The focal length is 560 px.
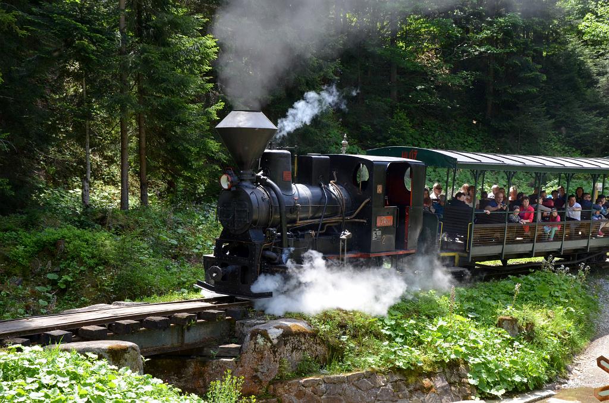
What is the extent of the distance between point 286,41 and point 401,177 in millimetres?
6764

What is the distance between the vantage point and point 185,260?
39.2 feet

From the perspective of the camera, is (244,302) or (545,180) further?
(545,180)

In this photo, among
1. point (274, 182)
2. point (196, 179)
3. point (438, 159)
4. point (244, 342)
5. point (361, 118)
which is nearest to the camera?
point (244, 342)

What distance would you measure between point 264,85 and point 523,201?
742 centimetres

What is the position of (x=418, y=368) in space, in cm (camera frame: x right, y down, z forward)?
(157, 230, 770)

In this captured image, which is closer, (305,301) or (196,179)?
(305,301)

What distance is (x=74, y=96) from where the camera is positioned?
1306 centimetres

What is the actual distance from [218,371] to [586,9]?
32508mm

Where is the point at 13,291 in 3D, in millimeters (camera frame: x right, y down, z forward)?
(-4943, 1533, 9508)

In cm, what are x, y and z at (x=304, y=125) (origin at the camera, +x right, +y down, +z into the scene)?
(1, -216, 1589)

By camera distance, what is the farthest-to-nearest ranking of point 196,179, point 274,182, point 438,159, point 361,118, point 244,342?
point 361,118
point 196,179
point 438,159
point 274,182
point 244,342

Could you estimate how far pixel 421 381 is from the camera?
25.1ft

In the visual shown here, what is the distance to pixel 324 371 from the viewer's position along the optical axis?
7281 mm

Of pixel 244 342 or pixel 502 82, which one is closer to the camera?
pixel 244 342

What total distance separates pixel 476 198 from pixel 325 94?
9250mm

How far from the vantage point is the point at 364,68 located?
2558 cm

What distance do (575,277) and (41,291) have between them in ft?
35.6

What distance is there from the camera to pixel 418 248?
11.1 m

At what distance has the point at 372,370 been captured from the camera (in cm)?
736

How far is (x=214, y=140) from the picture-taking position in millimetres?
14180

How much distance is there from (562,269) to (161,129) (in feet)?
32.6

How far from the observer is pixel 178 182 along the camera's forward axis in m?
14.0
